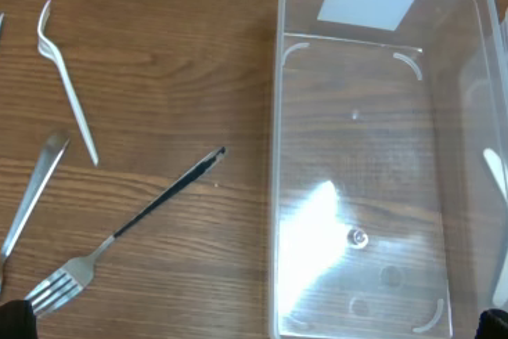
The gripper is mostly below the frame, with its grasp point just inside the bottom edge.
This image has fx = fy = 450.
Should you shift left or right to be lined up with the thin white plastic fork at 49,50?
left
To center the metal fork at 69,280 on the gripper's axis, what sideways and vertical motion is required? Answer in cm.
left 14.7 centimeters, then down 16.3 centimeters
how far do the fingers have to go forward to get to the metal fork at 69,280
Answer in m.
0.203 meters
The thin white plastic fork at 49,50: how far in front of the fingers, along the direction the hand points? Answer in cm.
34.8 centimeters
